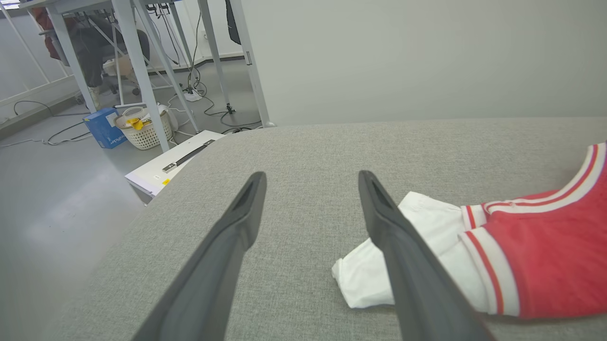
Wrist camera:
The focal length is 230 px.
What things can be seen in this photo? There is a red and white cloth item, two dark gripper fingers, a grey fabric-like surface, a pale basket, a blue box, table legs and some cables.
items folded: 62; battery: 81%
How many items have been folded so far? So far, 62 items have been folded.
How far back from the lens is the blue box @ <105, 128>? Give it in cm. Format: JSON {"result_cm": 116.5}
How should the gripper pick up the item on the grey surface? Pinch a fold or edge of the fabric gently and lift it slowly so it doesn't snag.
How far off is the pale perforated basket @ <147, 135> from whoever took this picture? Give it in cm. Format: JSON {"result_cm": 109.0}
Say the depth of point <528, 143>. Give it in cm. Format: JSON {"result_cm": 27.9}
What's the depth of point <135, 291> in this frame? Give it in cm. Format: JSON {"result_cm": 19.9}
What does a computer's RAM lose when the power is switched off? The data stored in it
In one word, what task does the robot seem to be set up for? Folding
